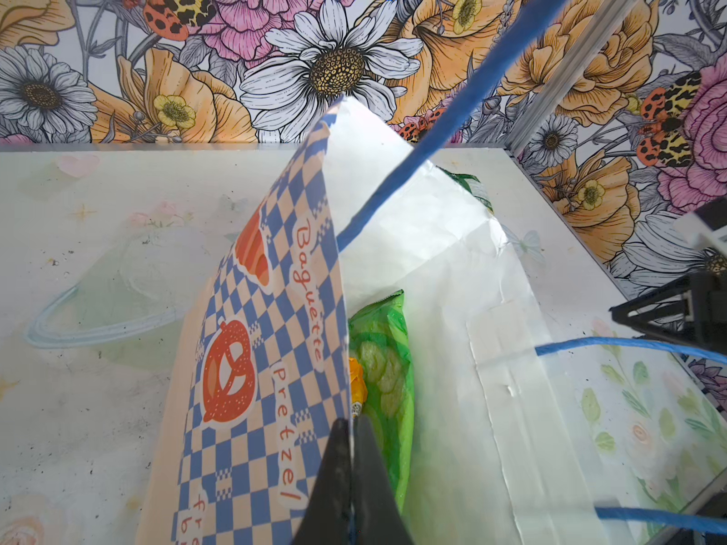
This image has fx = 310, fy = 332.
Comparing pixel (386, 354) with pixel (102, 111), the object at greater depth is pixel (102, 111).
The scene depth at pixel (383, 317) is 0.301 m.
The distance of pixel (386, 354) from pixel (88, 175) is about 0.500 m.
The scene depth at pixel (88, 175) is 0.436 m.
Comparing how far pixel (490, 225) and pixel (124, 173) are from the camera, the farther is pixel (124, 173).
The depth of pixel (419, 245) is 0.294 m.
